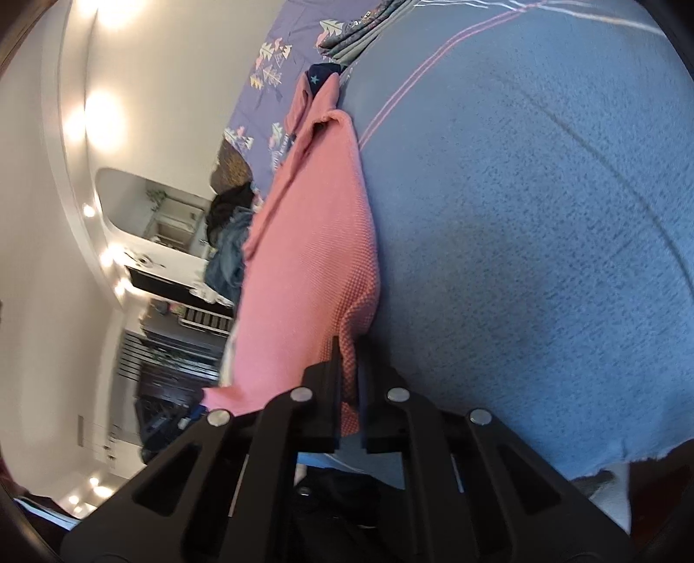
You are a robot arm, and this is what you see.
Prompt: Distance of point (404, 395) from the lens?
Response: 7.7 centimetres.

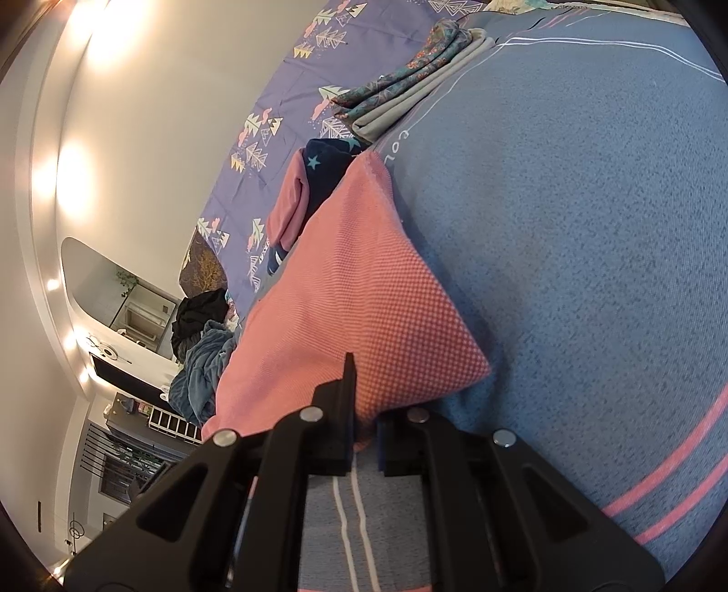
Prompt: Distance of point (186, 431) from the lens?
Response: 314.2 centimetres.

